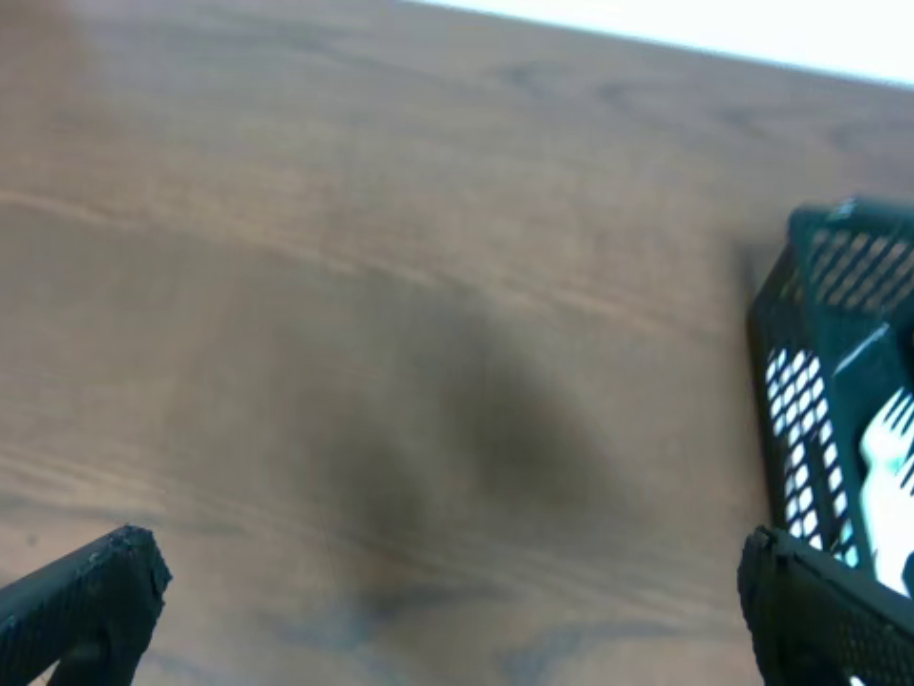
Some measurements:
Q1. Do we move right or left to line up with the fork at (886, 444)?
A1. right

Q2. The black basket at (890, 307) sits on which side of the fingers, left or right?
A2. right

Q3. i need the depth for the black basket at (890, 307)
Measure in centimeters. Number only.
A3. 40.5

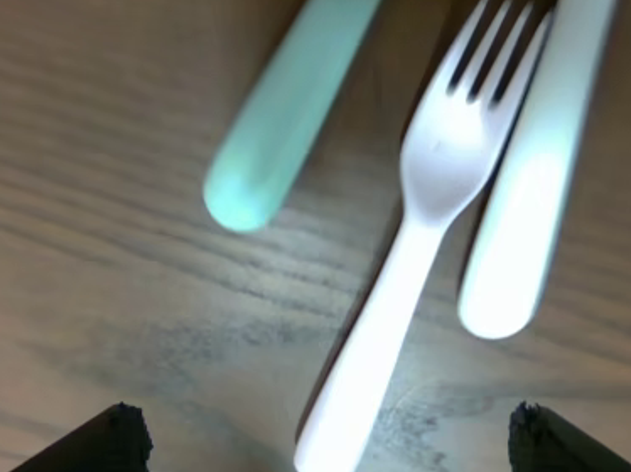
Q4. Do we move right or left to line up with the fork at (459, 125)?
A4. right

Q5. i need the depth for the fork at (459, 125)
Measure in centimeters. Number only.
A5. 14.6

